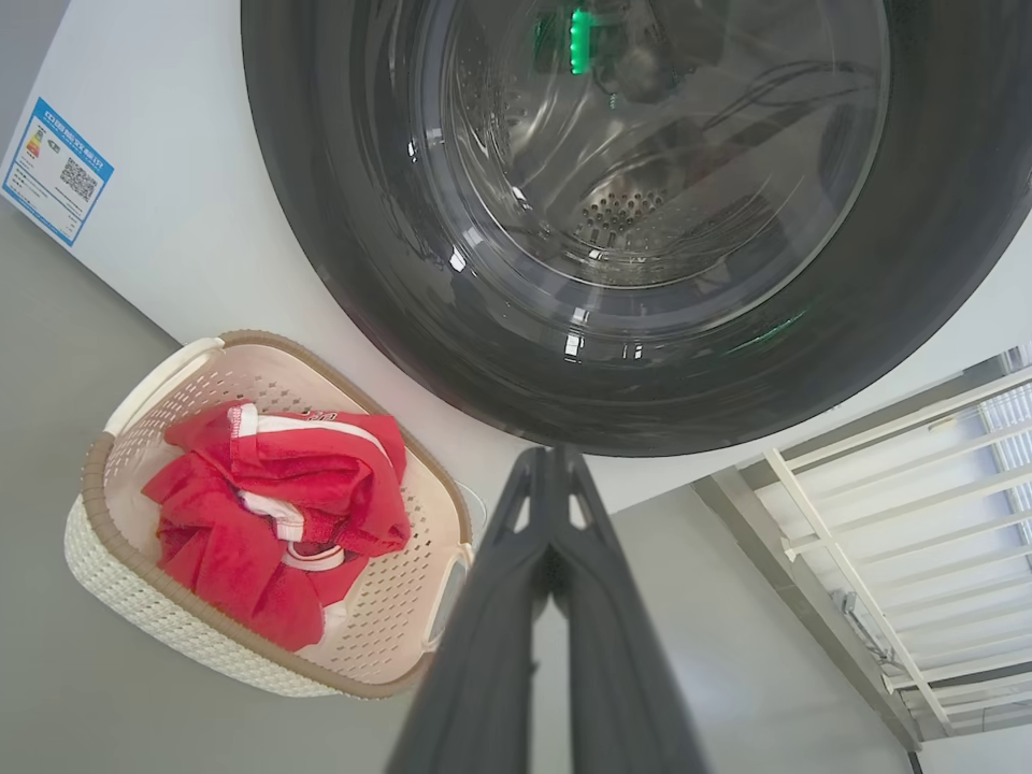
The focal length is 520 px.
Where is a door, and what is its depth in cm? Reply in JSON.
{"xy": [936, 269], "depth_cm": 32.5}
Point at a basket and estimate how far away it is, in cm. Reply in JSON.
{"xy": [183, 635], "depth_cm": 35.1}
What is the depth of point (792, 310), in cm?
37.6
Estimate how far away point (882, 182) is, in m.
0.33
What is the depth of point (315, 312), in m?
0.45
